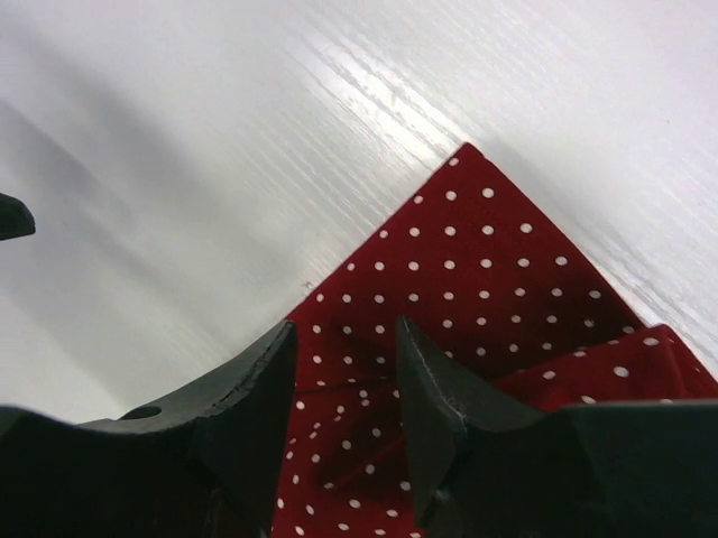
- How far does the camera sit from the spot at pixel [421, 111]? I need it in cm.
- 16.8 centimeters.
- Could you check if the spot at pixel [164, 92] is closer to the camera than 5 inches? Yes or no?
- No.
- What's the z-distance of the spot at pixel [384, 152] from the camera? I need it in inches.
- 6.9 inches.
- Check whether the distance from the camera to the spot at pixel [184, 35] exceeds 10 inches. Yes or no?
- No.
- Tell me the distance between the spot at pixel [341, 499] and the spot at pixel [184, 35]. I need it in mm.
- 198 millimeters.
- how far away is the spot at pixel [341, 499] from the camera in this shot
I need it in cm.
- 16.1 centimeters.
